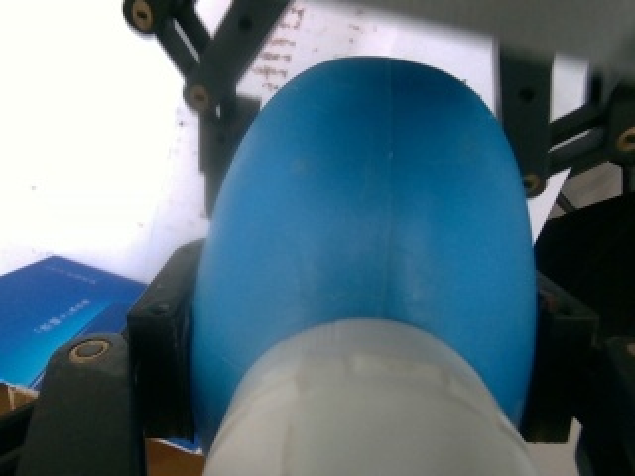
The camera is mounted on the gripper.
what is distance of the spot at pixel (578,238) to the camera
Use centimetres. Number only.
54.5

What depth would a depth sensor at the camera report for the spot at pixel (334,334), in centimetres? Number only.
6.2

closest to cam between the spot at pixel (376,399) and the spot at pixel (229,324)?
spot at pixel (376,399)

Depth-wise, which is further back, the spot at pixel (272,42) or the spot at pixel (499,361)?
spot at pixel (272,42)

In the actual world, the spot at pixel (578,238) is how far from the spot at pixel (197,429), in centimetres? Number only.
58.0

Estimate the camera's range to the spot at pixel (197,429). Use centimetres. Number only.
7.9

